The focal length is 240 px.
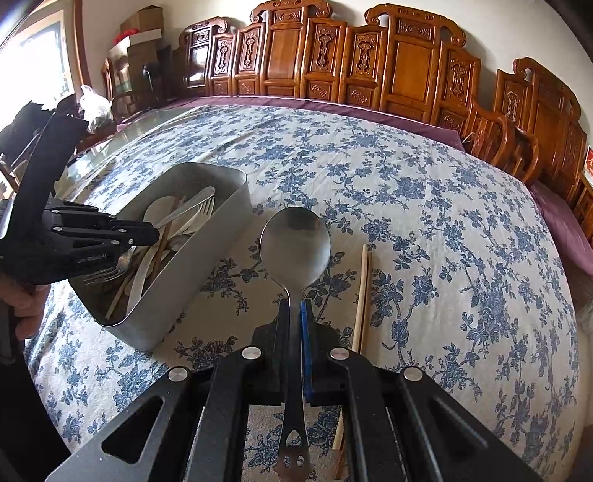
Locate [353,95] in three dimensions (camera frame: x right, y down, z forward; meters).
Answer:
(0.288, -0.744, 1.013)

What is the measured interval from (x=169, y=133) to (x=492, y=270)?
725mm

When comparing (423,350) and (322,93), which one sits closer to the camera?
(423,350)

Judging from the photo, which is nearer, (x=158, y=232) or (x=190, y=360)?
(x=190, y=360)

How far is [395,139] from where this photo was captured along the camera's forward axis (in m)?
0.453

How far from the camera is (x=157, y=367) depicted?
0.150 meters

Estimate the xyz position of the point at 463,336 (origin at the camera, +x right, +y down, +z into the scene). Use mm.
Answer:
(155, 87, 164)

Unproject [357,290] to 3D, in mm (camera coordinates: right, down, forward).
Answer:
(55, 44, 205)

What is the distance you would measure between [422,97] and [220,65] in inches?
49.22

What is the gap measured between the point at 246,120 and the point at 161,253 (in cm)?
44.3

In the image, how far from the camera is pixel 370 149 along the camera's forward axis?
15.90 inches

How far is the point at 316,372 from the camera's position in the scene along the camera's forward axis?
0.070 m

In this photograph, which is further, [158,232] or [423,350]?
[158,232]

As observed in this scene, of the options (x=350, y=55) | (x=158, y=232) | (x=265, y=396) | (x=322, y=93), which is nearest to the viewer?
(x=265, y=396)

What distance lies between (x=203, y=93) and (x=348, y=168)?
1566 mm

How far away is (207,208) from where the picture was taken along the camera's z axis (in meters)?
0.252

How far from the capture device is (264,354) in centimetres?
7.7

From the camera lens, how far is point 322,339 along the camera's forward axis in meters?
0.088

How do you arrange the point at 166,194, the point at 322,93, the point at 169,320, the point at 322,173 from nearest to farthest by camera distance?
1. the point at 169,320
2. the point at 166,194
3. the point at 322,173
4. the point at 322,93

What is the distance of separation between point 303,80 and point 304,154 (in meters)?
0.996

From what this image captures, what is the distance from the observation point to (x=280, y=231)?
0.141 meters

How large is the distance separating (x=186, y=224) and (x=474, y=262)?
335mm

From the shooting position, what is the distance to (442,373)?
0.475 feet
